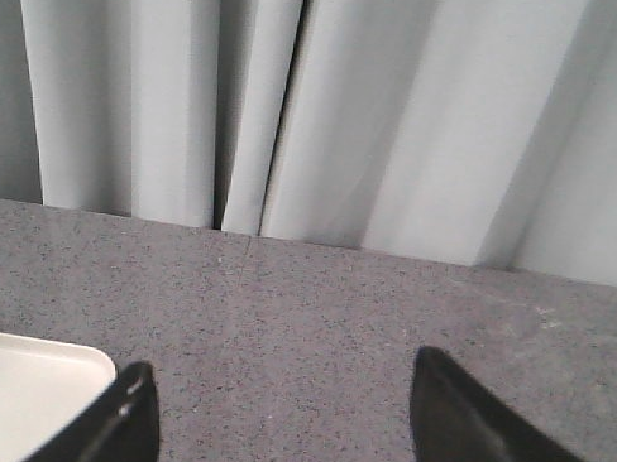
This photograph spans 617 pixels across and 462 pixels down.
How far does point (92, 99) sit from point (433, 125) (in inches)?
13.31

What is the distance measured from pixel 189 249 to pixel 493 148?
0.316 meters

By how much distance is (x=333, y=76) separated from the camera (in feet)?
1.854

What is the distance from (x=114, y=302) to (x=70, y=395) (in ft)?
0.360

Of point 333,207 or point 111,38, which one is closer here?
point 111,38

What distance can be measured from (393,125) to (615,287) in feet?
0.968

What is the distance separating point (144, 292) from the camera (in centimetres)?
57.6

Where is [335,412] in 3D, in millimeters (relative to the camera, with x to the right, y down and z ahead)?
(21, 145, 499)

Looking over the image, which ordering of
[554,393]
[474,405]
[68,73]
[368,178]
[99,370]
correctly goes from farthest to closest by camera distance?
[368,178] > [68,73] > [554,393] > [99,370] > [474,405]

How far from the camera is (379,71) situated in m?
0.584

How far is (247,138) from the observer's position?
60.4 centimetres

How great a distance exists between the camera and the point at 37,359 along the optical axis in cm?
49.4

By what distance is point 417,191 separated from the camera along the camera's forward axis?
2.167 feet

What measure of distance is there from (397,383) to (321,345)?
0.073 metres

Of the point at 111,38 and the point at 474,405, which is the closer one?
the point at 474,405

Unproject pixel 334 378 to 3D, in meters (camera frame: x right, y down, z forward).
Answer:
(0.022, 0.124, 0.527)

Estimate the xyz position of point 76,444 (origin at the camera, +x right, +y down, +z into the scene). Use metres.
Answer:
(-0.031, 0.028, 0.082)

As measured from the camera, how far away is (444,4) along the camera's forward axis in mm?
556

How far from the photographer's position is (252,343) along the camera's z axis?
54.5cm

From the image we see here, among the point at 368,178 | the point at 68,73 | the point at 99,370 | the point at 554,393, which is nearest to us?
the point at 99,370

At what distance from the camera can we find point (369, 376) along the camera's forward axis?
0.533 metres

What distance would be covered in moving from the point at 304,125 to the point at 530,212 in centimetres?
26.0
